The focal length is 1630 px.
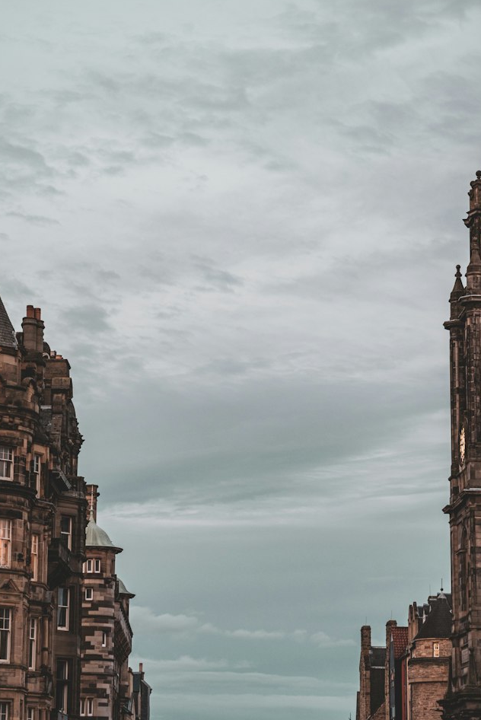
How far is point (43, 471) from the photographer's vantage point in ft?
203

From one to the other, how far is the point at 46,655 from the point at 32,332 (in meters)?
14.6

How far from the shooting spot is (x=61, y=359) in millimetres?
75253

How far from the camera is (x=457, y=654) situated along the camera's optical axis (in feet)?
248

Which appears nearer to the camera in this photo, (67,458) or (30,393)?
(30,393)

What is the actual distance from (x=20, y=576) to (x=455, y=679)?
26993 millimetres

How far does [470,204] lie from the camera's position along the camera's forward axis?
257ft

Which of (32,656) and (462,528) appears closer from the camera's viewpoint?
(32,656)

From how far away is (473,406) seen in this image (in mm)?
73425

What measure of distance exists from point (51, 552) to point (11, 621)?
21.2 feet

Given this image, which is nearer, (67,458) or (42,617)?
(42,617)

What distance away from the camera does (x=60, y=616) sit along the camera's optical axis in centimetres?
6804

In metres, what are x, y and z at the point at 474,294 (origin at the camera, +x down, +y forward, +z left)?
(-2.97, 74.73, -10.70)

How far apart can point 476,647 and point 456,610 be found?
3475 millimetres

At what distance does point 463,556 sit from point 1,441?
25297 millimetres

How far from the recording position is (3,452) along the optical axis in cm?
5833

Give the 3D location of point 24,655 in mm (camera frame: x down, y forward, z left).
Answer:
(10349, 56856, 7558)

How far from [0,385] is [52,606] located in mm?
8815

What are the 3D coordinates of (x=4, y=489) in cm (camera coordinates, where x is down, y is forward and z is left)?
(454, 5739, 829)

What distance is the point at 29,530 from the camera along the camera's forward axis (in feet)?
193

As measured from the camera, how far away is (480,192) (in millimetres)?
78022
